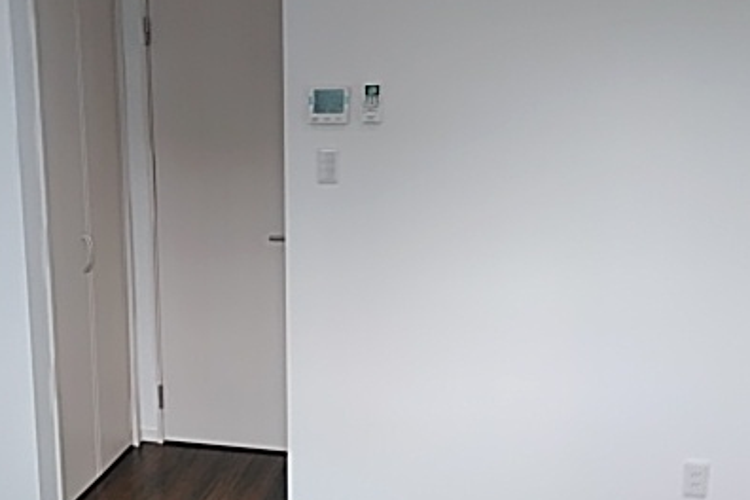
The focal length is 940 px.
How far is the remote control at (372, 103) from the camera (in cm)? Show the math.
Opposite edges: (371, 83), (371, 124)
Real size across the view ≈ 13.3 cm
Apparent size = 124 - 83 = 41 px
Distance from the camera = focal length * real size / apparent size = 940 * 13.3 / 41 = 304.9 cm
